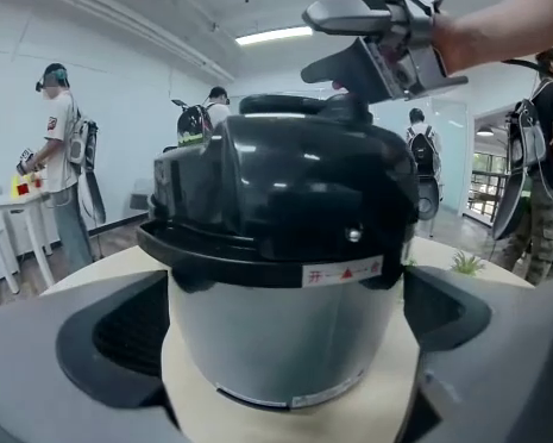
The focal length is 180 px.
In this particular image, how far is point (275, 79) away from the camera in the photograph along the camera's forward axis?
3.113 meters

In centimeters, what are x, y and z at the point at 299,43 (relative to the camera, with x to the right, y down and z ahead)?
(38.3, -371.8, 263.4)

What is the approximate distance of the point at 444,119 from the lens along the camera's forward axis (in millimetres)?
2304

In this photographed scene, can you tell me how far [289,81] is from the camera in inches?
120.09

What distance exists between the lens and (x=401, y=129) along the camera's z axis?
2.706m

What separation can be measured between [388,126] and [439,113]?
1190 millimetres

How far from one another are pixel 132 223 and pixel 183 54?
2850 millimetres

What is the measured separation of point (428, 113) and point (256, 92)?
3740mm

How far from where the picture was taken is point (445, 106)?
2194mm

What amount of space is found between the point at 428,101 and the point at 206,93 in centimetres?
479.0

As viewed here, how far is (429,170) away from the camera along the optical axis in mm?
1421

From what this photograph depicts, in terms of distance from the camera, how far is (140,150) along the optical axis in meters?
2.348

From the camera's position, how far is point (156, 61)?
1991 millimetres

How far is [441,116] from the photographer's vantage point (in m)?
2.300

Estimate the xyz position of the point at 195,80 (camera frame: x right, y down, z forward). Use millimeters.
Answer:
(-1777, -2817, 2883)

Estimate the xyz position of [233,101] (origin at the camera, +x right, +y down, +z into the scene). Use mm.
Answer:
(-1063, -2717, 3553)
